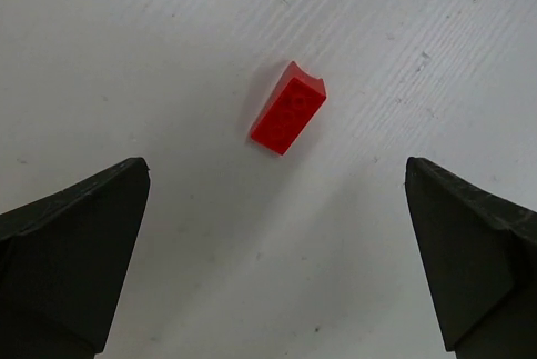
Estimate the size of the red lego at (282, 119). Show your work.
Real size ≈ 3.2 cm
Endpoints: (266, 145), (310, 77)
Size in pixels = √((310 − 266)² + (145 − 77)²) = 81 px
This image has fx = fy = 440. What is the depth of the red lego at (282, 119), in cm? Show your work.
Distance from the camera = focal length × real size ÷ size in pixels = 440 × 3.2 ÷ 81 = 17.4 cm
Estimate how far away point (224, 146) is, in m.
0.180
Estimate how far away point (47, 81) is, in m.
0.162
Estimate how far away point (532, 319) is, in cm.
7.3
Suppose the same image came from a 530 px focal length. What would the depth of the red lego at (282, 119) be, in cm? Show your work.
Distance from the camera = focal length × real size ÷ size in pixels = 530 × 3.2 ÷ 81 = 20.9 cm
